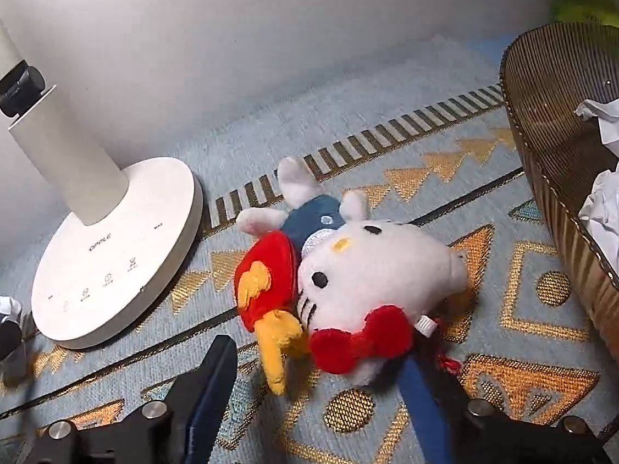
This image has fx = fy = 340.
**The brown basket near 553,67: which way does the pale plush toy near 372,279 have to move to get there, right or left?**
Right.

**Does the pale plush toy come in wider than 10 centimeters?**
Nope.

**To bring the pale plush toy over to the brown basket near 553,67, does the robot need to move it down or up in the image?**
Up.

